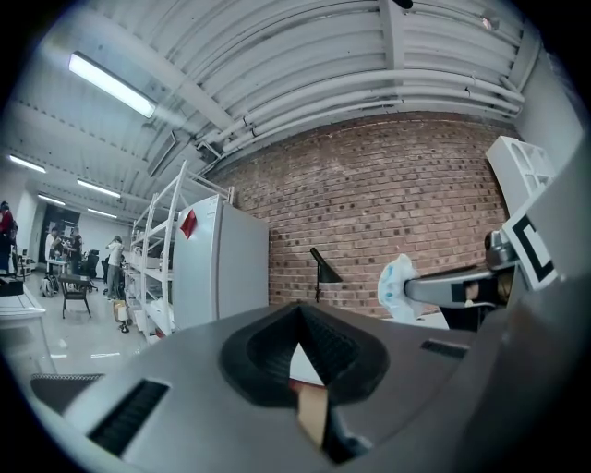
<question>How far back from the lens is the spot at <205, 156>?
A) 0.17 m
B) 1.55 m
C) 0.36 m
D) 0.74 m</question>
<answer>B</answer>
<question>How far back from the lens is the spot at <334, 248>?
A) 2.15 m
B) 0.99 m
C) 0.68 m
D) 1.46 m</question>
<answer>B</answer>
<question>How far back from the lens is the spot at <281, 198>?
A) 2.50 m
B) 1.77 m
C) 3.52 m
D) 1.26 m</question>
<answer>D</answer>
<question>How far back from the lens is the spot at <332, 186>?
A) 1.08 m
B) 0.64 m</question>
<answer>A</answer>
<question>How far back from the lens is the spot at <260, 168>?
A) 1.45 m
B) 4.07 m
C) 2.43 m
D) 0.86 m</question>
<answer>A</answer>
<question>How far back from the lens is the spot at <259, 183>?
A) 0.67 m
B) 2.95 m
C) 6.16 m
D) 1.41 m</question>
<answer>D</answer>
